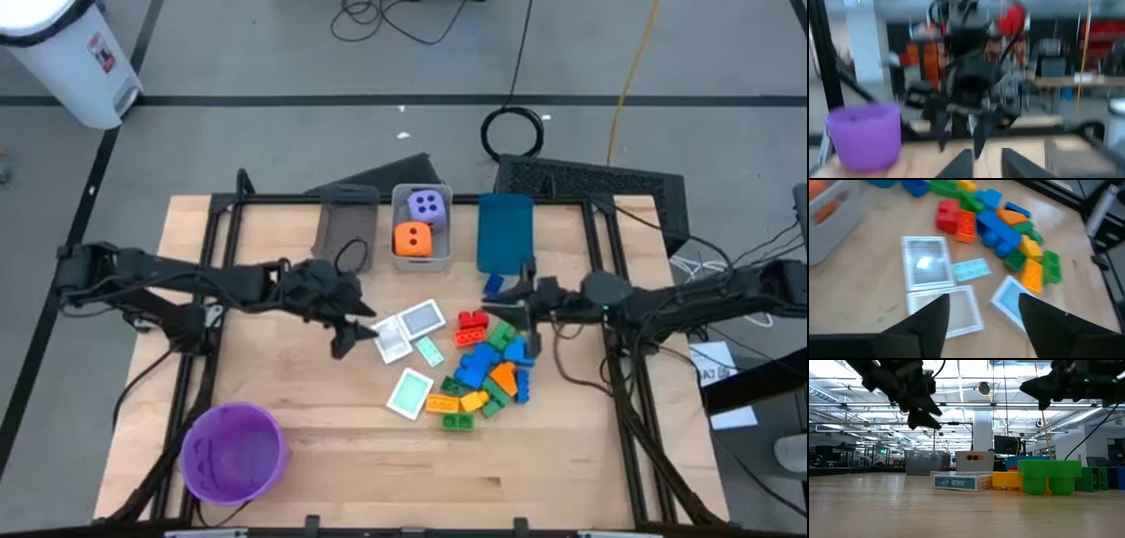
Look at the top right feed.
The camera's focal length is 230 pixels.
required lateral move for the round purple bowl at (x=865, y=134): Left
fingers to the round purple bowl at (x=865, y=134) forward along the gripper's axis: 13.9 inches
